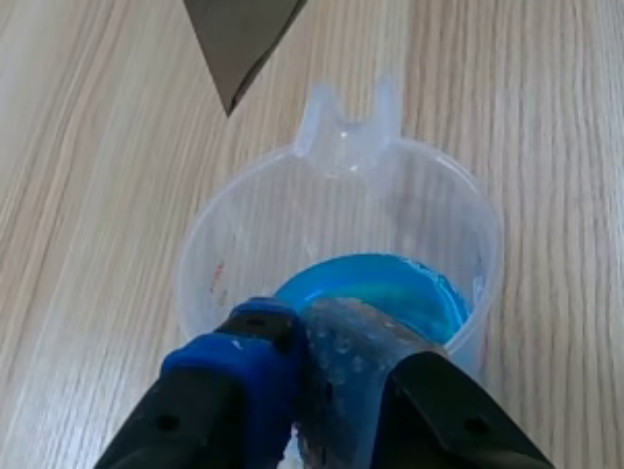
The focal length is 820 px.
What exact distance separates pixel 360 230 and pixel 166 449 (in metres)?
0.189

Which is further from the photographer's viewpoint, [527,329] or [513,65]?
[513,65]

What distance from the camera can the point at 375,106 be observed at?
15.57 inches

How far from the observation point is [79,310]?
1.172 feet

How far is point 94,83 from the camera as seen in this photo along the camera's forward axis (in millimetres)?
455

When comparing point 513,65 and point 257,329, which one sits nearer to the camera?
point 257,329

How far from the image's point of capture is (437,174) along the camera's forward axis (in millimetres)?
251

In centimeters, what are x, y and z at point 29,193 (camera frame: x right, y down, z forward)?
(-14.5, -2.2, 41.2)

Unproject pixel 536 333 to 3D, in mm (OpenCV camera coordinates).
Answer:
(81, 37, 306)

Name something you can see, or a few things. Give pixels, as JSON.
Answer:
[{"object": "blue beaker", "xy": [348, 238]}]

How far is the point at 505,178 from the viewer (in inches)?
13.93

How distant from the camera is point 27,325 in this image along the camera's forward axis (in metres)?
0.358

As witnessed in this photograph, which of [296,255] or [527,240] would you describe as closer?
[296,255]

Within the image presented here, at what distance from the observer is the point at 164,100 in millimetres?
433

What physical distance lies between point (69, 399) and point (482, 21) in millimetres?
264

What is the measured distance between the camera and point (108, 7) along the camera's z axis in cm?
49.7

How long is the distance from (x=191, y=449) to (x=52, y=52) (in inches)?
17.42
